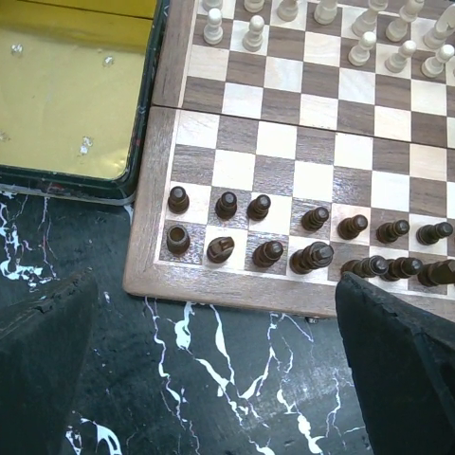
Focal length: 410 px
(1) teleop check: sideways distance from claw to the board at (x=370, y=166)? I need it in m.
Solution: Right by 0.118m.
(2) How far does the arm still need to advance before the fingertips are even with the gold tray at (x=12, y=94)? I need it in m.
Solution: 0.216m.
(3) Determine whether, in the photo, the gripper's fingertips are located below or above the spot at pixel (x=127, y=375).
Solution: Above.
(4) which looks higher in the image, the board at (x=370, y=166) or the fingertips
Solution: The board at (x=370, y=166).
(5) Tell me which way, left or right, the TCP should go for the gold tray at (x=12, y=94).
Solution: Left.
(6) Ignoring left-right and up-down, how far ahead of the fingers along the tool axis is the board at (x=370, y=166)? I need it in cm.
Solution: 16.1cm.
